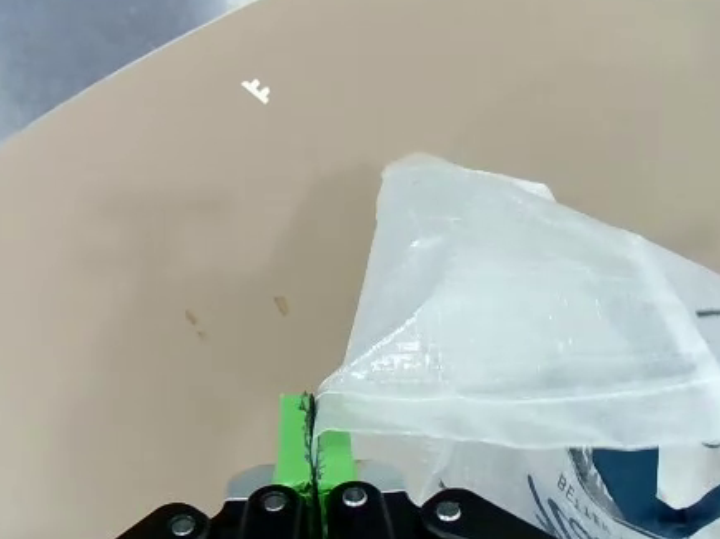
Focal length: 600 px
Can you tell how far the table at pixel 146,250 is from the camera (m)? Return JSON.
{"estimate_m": 0.373}

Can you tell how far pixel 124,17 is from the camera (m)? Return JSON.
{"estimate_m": 1.170}

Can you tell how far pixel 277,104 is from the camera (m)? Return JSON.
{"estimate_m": 0.373}

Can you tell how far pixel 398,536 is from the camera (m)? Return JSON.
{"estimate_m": 0.102}

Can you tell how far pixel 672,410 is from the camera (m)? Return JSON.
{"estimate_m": 0.146}

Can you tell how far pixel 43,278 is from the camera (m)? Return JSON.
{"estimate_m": 0.370}

